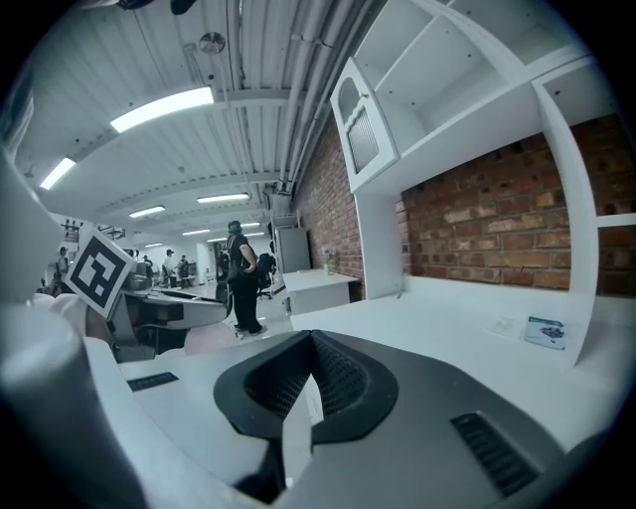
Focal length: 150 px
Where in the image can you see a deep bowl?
This photo doesn't show any deep bowl.
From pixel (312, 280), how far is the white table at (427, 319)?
1.14 m
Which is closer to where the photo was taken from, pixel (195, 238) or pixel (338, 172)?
pixel (338, 172)
